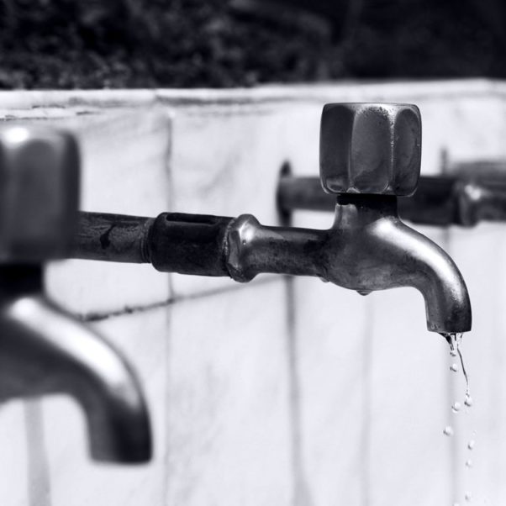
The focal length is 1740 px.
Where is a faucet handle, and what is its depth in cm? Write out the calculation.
Pixel: (370, 148)
Endpoints: (320, 147), (421, 150)
Apparent size = sqrt((421 - 320)**2 + (150 - 147)**2) = 101 px
Real size ~ 4.3 cm
Distance from the camera = focal length * real size / apparent size = 1740 * 4.3 / 101 = 74.1 cm
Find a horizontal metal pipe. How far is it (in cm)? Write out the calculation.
Pixel: (112, 238)
Endpoints: (75, 237), (145, 239)
Apparent size = sqrt((145 - 75)**2 + (239 - 237)**2) = 70 px
Real size ~ 2.9 cm
Distance from the camera = focal length * real size / apparent size = 1740 * 2.9 / 70 = 72.1 cm
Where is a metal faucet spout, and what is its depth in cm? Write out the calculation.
Pixel: (359, 256)
Endpoints: (229, 225), (464, 282)
Apparent size = sqrt((464 - 229)**2 + (282 - 225)**2) = 242 px
Real size ~ 10.0 cm
Distance from the camera = focal length * real size / apparent size = 1740 * 10.0 / 242 = 71.9 cm
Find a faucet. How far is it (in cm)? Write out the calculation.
Pixel: (325, 255)
Endpoints: (74, 248), (435, 245)
Apparent size = sqrt((435 - 74)**2 + (248 - 245)**2) = 361 px
Real size ~ 15.1 cm
Distance from the camera = focal length * real size / apparent size = 1740 * 15.1 / 361 = 72.8 cm
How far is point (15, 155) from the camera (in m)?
0.55
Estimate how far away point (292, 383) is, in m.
0.93
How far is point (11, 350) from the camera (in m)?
0.57
